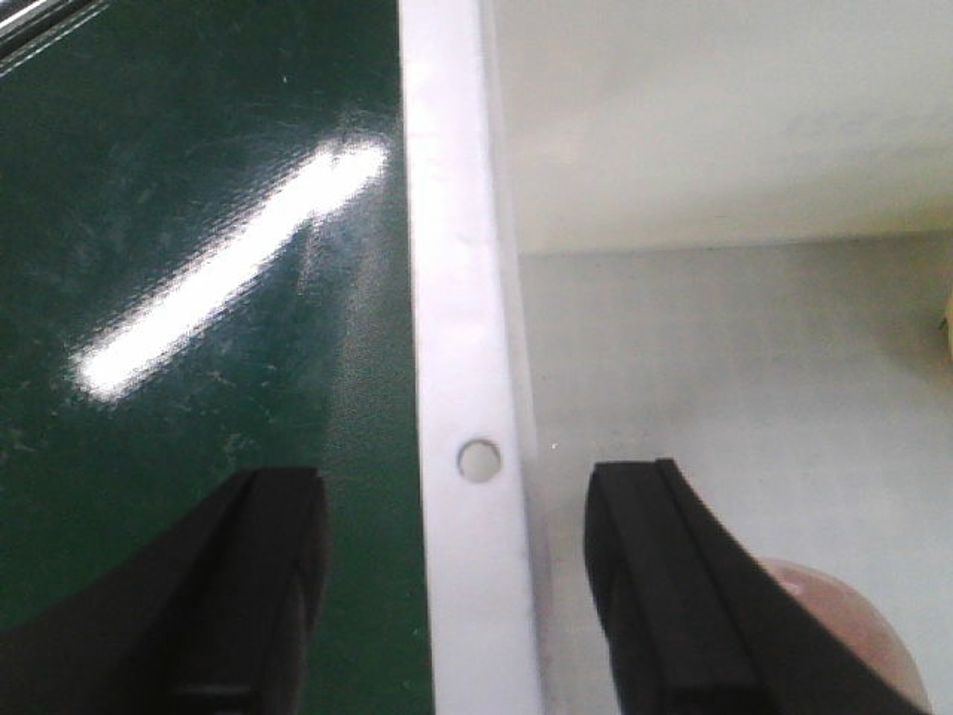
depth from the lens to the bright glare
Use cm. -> 34.4 centimeters.
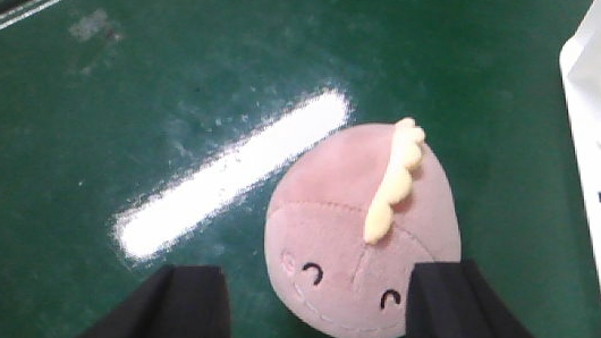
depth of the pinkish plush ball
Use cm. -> 20.2 centimeters.
